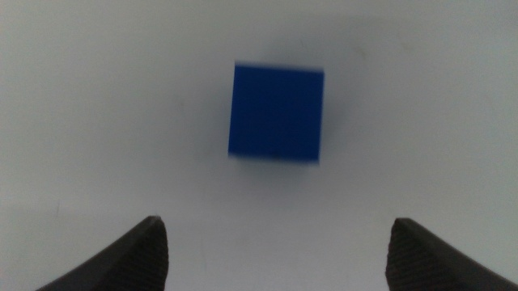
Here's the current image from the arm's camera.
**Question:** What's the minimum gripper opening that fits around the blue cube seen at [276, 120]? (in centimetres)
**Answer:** About 4.8 cm.

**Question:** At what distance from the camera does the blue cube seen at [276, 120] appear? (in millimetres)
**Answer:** About 196 mm.

